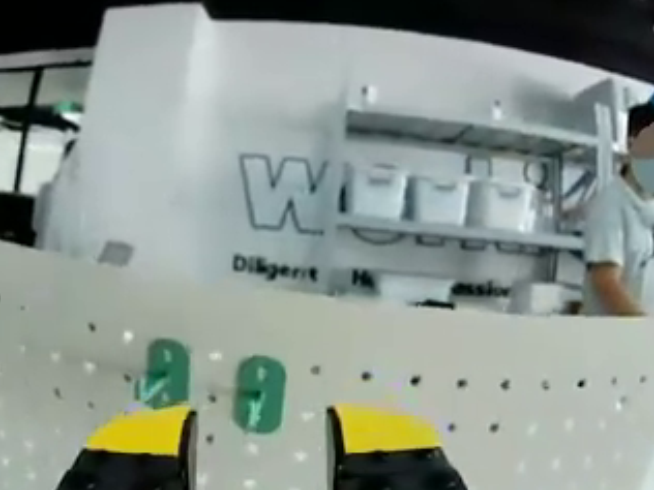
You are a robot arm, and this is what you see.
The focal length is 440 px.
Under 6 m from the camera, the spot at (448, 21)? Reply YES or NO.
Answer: YES.
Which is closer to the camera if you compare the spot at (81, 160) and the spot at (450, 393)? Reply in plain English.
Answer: Out of the spot at (81, 160) and the spot at (450, 393), closest to the camera is the spot at (450, 393).
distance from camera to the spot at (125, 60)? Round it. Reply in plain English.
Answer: The spot at (125, 60) appears at a camera distance of 2.5 m.
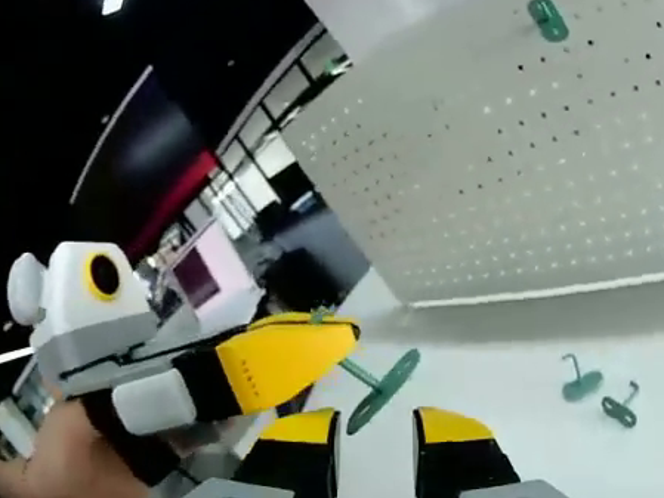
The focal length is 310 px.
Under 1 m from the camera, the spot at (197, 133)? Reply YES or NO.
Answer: YES.
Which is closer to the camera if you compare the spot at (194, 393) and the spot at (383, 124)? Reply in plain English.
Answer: Out of the spot at (194, 393) and the spot at (383, 124), closest to the camera is the spot at (194, 393).
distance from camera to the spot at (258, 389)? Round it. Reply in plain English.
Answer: The spot at (258, 389) appears at a camera distance of 0.1 m.
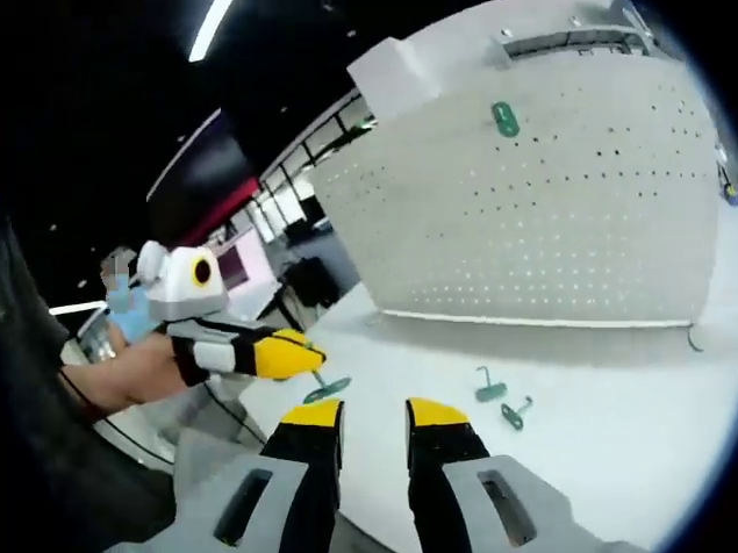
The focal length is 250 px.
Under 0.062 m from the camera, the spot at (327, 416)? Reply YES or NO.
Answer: NO.
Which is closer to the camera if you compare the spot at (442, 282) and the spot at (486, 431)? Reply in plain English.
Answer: Out of the spot at (442, 282) and the spot at (486, 431), closest to the camera is the spot at (486, 431).
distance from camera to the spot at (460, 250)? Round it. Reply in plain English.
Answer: The spot at (460, 250) appears at a camera distance of 0.4 m.
